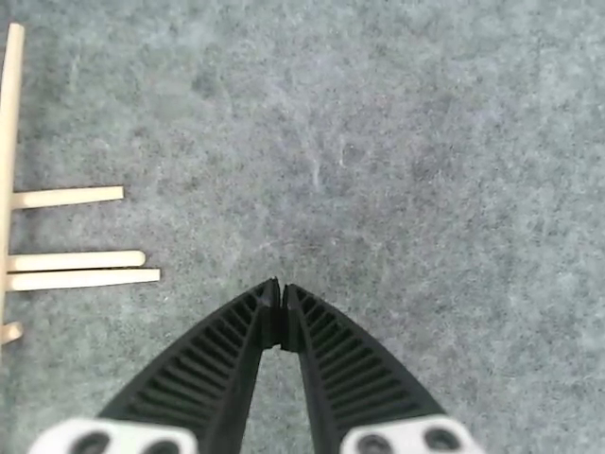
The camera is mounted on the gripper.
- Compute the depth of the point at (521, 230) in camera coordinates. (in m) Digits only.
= 0.170
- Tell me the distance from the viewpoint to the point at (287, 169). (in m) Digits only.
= 0.162
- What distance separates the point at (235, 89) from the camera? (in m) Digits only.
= 0.164
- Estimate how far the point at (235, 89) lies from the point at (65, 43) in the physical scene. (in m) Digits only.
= 0.066
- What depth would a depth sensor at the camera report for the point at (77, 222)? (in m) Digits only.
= 0.155
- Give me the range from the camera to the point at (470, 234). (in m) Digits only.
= 0.167
